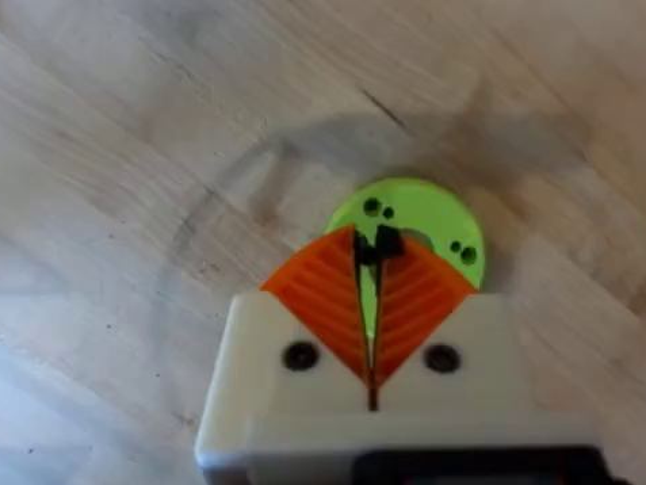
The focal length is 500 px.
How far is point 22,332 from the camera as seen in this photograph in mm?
291

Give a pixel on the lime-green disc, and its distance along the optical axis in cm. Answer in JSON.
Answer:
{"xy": [412, 214], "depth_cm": 25.8}

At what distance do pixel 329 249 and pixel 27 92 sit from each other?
19.9 cm

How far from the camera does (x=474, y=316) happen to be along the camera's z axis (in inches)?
6.13

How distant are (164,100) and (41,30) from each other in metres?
0.070

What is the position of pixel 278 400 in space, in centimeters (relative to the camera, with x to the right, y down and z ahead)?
(-1.1, 4.0, 12.6)

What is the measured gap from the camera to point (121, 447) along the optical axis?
30.1 cm

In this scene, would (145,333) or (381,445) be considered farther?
(145,333)

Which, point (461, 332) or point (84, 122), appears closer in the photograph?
point (461, 332)

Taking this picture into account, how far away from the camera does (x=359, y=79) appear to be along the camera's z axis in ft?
0.874

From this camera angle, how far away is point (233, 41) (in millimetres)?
265

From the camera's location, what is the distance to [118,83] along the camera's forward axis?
0.269 m

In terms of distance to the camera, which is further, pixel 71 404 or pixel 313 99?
pixel 71 404

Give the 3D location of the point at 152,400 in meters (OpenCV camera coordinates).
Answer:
(-0.098, 0.092, 0.296)

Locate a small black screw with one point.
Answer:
(379, 243)

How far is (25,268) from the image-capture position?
28.5 cm

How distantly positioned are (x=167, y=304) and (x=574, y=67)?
0.865ft

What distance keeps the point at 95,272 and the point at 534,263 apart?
0.249 m

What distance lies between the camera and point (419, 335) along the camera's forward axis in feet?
0.500
